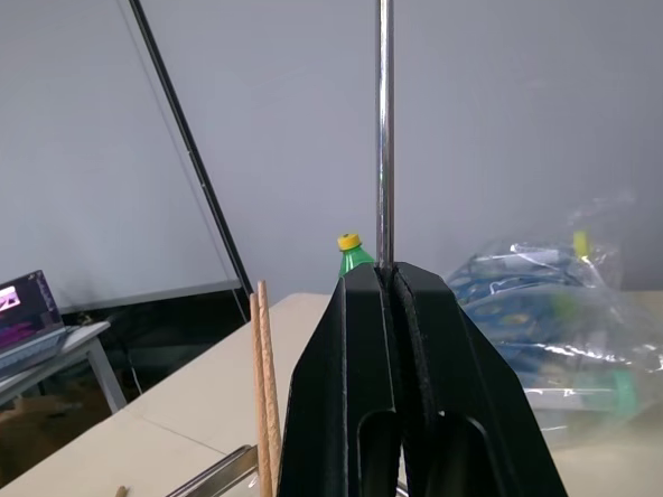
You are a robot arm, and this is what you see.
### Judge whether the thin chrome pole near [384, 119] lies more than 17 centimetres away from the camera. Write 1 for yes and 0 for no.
0

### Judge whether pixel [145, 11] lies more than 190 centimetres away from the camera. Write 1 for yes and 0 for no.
0

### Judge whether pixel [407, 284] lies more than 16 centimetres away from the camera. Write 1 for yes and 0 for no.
0

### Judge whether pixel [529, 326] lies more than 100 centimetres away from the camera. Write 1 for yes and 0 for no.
0

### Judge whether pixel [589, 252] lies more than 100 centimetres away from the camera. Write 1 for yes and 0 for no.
0

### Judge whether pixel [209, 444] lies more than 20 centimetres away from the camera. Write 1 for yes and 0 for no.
1

